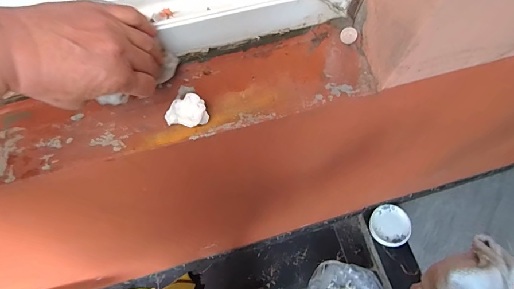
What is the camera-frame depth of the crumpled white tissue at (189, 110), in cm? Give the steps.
Edges: (164, 115), (209, 115)
Physical span across the line of sight ≈ 4.7 cm
Span in the image = 209 - 164 = 45 px
Focal length ≈ 330 px
Distance from the camera = focal length * physical span / span in the image = 330 * 4.7 / 45 = 34.5 cm
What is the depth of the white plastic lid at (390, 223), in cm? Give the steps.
Edges: (390, 203), (390, 247)
Physical span across the line of sight ≈ 18.4 cm
Span in the image = 247 - 203 = 44 px
Distance from the camera = focal length * physical span / span in the image = 330 * 18.4 / 44 = 138.0 cm
